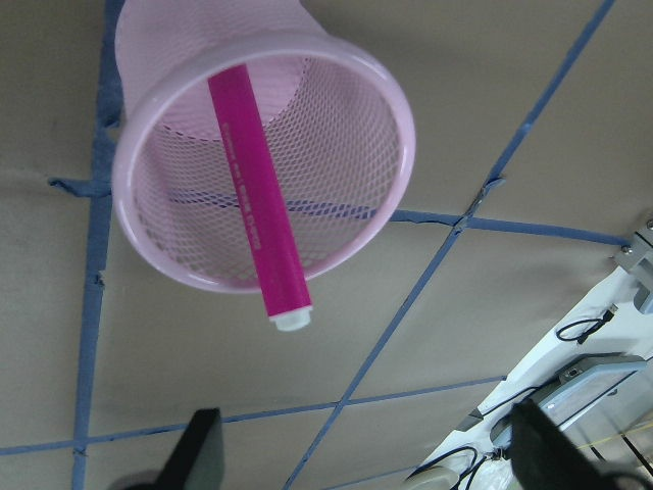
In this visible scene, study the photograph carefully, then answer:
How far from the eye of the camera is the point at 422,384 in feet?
1.724

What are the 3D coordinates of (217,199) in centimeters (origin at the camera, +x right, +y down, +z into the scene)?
(-4.6, -1.9, 19.8)

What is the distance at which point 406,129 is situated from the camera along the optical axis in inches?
5.53

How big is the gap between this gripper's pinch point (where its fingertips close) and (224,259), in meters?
0.072

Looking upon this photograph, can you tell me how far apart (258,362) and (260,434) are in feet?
0.424

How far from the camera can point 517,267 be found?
420mm

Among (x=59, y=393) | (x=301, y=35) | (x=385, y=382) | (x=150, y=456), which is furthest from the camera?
(x=385, y=382)

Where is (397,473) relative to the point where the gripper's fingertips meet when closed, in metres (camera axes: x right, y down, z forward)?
(0.093, 0.288, 0.559)

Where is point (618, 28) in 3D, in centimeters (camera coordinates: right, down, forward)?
(16.7, -12.5, 27.1)

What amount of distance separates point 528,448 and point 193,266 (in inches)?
4.51

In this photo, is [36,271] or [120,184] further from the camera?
[36,271]

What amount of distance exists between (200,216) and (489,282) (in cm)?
30.7

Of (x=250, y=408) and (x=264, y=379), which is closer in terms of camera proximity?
(x=264, y=379)

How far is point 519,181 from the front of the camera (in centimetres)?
33.6

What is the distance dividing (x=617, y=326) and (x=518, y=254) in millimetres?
572

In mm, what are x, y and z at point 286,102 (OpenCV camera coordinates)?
(-20, -67, 225)

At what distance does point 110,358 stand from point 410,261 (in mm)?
221

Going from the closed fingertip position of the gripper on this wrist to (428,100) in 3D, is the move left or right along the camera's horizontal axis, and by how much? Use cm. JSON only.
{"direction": "right", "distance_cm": 4.3}

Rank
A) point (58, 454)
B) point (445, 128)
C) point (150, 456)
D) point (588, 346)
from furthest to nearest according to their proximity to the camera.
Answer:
point (588, 346) → point (150, 456) → point (58, 454) → point (445, 128)

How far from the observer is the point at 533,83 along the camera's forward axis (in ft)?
0.910

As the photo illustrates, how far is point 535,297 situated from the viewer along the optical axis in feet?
1.546

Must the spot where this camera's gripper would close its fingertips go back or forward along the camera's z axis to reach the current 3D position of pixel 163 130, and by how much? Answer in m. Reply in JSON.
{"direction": "forward", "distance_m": 0.055}

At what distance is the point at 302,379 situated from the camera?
1.391 ft

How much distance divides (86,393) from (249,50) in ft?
1.019

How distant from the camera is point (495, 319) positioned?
474 millimetres

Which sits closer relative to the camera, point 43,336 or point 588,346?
point 43,336

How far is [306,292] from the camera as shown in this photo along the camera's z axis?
156mm
